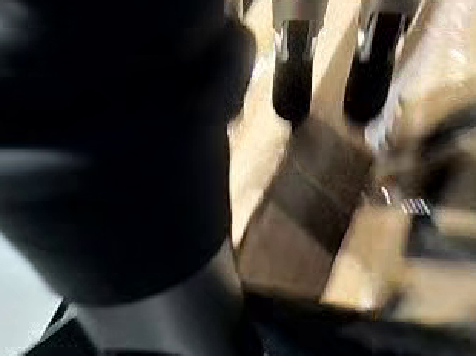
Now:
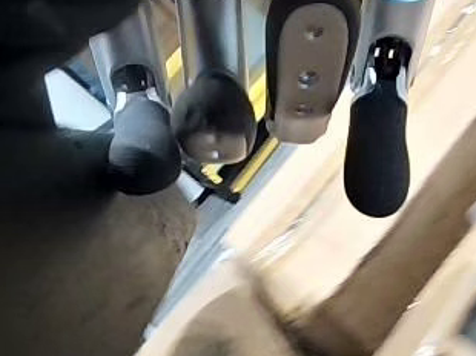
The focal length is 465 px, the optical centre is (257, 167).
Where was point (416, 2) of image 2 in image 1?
moved
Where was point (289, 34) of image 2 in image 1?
moved
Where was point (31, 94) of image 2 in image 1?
on the gripper
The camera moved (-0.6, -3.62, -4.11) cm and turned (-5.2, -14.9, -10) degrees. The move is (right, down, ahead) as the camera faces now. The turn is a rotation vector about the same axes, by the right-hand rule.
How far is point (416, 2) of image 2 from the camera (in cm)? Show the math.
Same point in image 1: it moved, so can't triangulate
Depth by eye ≈ 9.6 cm
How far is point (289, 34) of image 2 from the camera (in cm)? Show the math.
Same point in image 1: it moved, so can't triangulate
Depth by eye ≈ 9.0 cm
